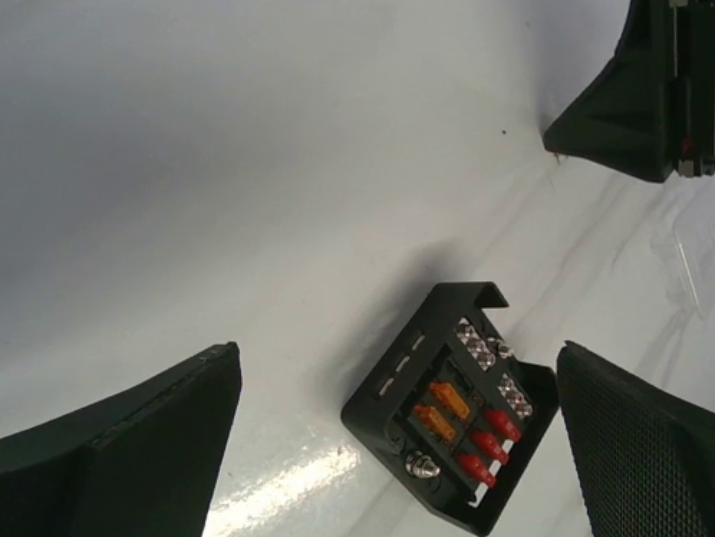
[request] Between the spot at pixel x=608, y=138 and the spot at pixel x=253, y=94, which is further from where the shot was taken?
[reply] the spot at pixel x=608, y=138
[request] The spot at pixel x=602, y=455 to the spot at pixel x=253, y=94, how far?
[reply] 17.9 cm
[request] Taking depth into account, what's the distance between the spot at pixel x=394, y=477 and the spot at pixel x=355, y=30?
[reply] 20.3 cm
